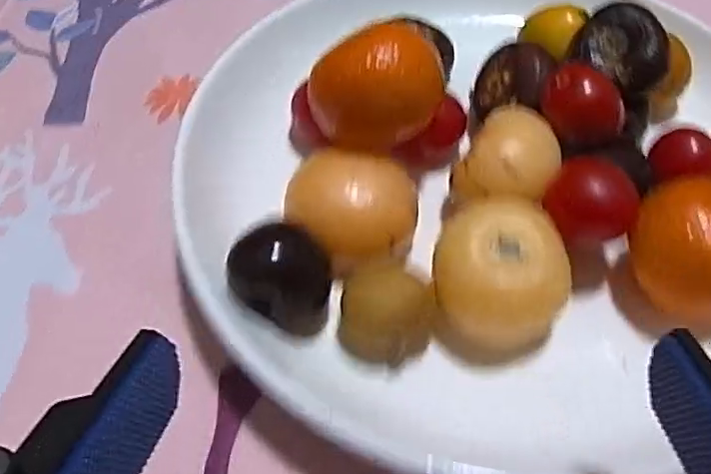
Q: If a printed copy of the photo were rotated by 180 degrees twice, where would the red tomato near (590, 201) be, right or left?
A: Right.
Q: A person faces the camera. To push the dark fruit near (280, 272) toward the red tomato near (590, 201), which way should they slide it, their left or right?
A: Left.
